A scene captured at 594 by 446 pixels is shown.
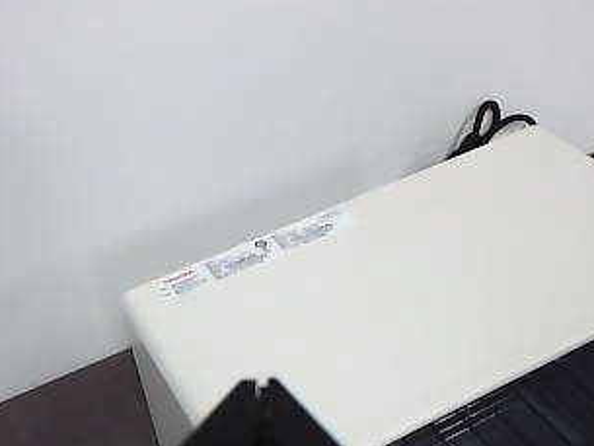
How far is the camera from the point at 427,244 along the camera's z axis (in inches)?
24.09

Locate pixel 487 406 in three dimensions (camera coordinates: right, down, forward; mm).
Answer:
(149, 144, 701)

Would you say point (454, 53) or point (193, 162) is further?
point (454, 53)

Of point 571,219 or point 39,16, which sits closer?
point 571,219

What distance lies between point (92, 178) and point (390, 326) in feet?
1.063

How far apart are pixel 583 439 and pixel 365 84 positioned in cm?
36.8

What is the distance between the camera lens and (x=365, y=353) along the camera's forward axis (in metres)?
0.533

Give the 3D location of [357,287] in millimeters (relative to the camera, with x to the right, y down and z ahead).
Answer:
(40, 42, 583)

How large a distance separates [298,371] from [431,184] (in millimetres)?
208

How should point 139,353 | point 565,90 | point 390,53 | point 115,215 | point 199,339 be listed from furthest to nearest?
point 565,90, point 390,53, point 115,215, point 139,353, point 199,339

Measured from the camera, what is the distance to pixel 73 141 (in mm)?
724

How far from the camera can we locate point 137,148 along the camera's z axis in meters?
0.755

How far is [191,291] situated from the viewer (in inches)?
23.52

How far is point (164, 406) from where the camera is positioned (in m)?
0.594

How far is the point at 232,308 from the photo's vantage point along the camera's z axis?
0.579 m

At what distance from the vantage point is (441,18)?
0.839 metres

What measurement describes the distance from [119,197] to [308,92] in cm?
19.7

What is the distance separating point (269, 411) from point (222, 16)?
2.127 ft

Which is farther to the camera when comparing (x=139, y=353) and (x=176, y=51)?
(x=176, y=51)

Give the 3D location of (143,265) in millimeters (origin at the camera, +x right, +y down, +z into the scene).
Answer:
(-145, 40, 824)

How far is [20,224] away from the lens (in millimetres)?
740

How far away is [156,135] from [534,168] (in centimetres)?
31.3

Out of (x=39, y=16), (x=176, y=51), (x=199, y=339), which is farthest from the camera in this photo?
(x=176, y=51)
